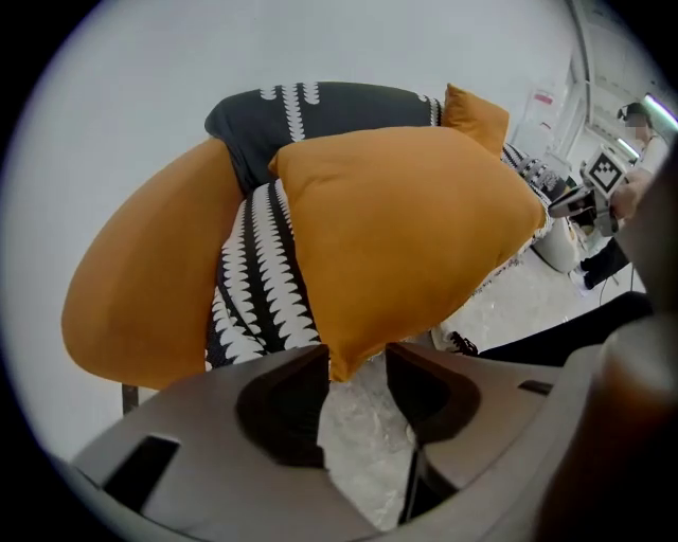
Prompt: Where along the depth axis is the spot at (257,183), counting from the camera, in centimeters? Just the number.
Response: 42.3

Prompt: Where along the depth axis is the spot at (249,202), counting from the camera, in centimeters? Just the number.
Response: 35.1

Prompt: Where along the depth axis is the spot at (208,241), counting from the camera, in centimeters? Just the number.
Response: 20.4

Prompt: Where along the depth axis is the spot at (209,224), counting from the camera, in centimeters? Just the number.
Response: 21.3

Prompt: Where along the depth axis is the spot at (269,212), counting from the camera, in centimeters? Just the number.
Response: 30.2

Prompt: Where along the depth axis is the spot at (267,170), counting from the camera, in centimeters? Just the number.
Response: 41.5

